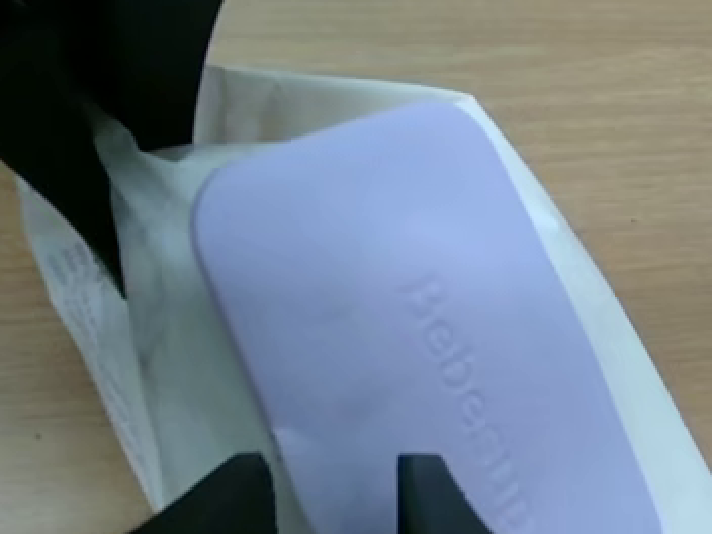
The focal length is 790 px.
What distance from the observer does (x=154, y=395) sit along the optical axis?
0.451 ft

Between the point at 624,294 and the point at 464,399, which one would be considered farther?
the point at 624,294

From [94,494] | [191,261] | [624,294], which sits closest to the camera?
[191,261]

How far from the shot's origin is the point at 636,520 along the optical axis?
0.466 feet

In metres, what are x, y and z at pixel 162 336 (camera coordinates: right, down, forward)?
(-0.032, 0.012, 0.132)

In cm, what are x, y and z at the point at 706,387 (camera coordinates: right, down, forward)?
(11.4, 3.9, 24.6)

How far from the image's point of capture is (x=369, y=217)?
13.4cm

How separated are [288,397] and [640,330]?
6.26 inches

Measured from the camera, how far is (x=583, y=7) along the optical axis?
0.880 ft

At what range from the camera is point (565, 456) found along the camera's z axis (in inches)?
5.67

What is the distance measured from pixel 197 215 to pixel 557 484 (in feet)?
0.26

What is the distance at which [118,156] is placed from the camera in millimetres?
147

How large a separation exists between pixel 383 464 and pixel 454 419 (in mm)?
17

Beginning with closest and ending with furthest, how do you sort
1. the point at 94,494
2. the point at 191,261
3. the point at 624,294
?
1. the point at 191,261
2. the point at 94,494
3. the point at 624,294

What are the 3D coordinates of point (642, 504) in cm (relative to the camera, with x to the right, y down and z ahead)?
(5.4, 4.5, 14.4)

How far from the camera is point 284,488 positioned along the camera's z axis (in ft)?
0.40

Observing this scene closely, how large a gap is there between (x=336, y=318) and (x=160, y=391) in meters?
0.03

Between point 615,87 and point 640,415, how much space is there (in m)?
0.15

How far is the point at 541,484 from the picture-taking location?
140 mm

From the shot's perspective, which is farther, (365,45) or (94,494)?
(365,45)

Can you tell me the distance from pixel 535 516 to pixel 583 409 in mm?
24

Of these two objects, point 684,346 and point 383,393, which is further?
point 684,346

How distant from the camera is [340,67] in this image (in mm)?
244
